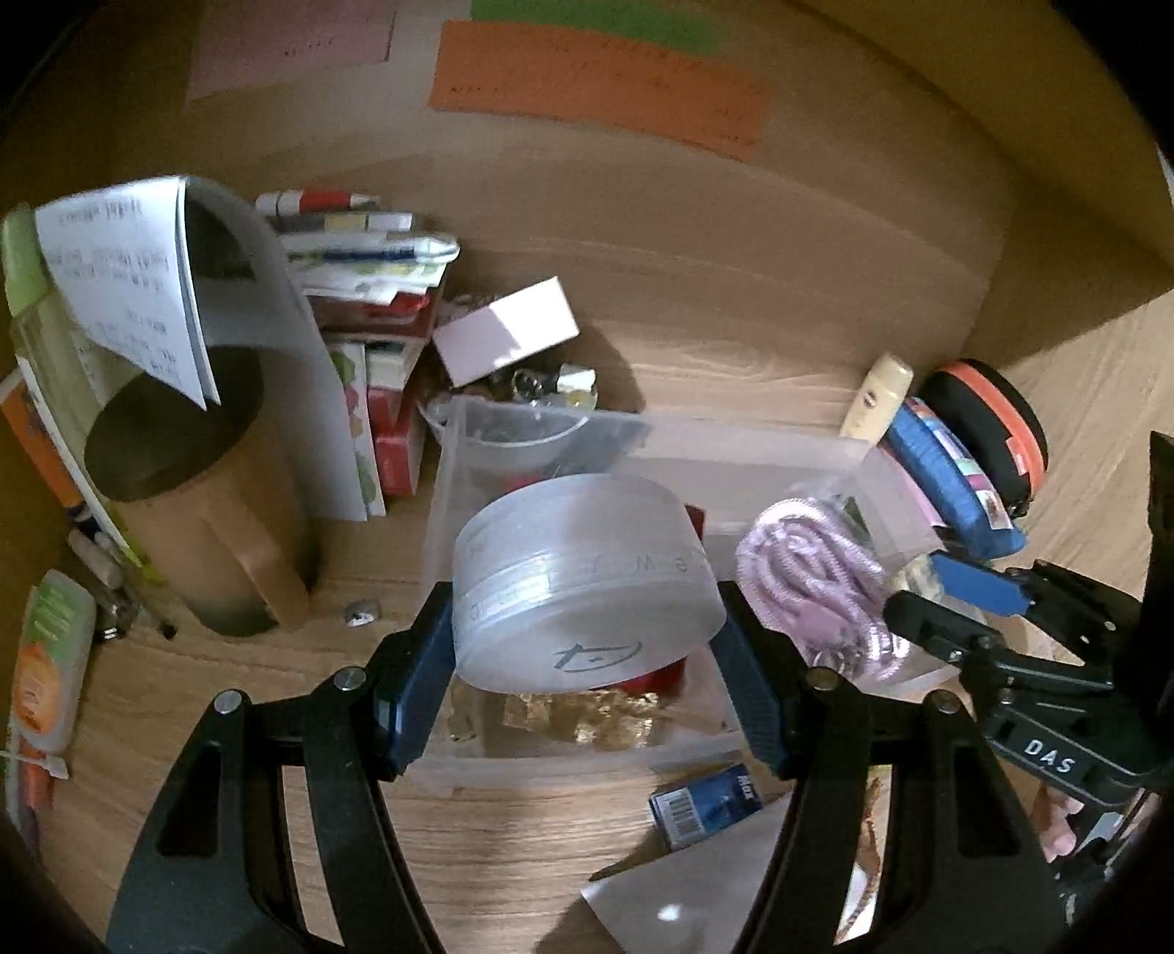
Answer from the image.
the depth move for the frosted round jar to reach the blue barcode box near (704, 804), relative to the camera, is farther
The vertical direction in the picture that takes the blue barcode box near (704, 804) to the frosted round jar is up.
